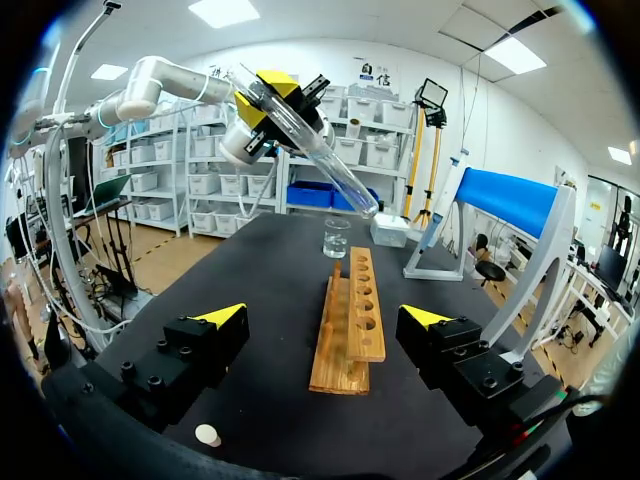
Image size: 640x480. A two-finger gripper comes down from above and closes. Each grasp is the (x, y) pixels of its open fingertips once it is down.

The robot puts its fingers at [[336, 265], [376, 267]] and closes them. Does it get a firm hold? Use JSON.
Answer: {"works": false, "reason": "off_balance"}

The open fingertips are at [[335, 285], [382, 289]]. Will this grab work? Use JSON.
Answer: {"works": true}

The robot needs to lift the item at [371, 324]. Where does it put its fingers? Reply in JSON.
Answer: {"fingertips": [[334, 291], [383, 297]]}

